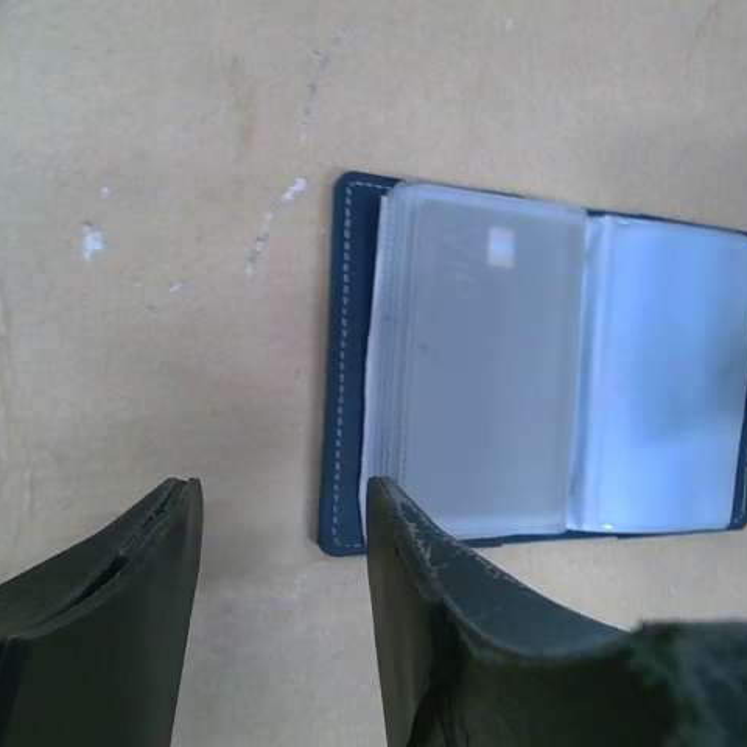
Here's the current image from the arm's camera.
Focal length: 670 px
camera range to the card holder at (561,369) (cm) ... 19.5
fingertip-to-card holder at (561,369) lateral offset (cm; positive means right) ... 7.9
